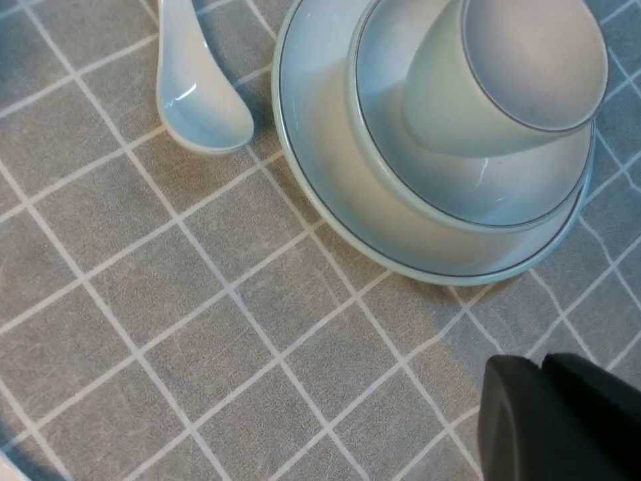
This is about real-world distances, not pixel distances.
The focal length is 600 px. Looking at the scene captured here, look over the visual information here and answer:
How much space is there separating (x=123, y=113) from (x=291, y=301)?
0.377 ft

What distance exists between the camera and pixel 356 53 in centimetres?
26.3

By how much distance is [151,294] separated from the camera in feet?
0.846

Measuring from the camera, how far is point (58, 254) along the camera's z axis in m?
0.249

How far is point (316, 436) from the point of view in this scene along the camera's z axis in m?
0.271

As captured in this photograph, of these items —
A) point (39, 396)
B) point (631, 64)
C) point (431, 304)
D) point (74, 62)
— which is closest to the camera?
point (39, 396)

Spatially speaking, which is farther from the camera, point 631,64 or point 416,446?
point 631,64

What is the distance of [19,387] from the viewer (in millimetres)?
234

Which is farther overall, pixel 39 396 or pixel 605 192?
pixel 605 192

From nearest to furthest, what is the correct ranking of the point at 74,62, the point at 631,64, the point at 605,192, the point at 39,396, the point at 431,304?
the point at 39,396, the point at 74,62, the point at 431,304, the point at 605,192, the point at 631,64

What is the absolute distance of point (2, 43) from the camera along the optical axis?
0.848 ft

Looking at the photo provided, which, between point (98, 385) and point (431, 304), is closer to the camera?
point (98, 385)

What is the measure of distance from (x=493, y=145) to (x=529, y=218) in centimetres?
4.8

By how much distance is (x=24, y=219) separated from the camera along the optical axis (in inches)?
9.74

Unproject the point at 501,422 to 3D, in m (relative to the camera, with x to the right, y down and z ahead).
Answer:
(0.031, 0.031, 0.103)

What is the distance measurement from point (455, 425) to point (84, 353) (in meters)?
0.176

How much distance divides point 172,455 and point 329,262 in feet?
0.362

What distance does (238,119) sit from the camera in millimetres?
271

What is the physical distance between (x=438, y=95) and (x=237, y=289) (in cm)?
12.1

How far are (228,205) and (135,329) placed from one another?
69mm

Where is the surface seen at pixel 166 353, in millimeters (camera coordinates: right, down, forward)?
(-66, 48, 256)

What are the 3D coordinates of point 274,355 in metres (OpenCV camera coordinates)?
(-0.021, 0.052, 0.271)

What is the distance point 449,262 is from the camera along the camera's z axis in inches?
11.74
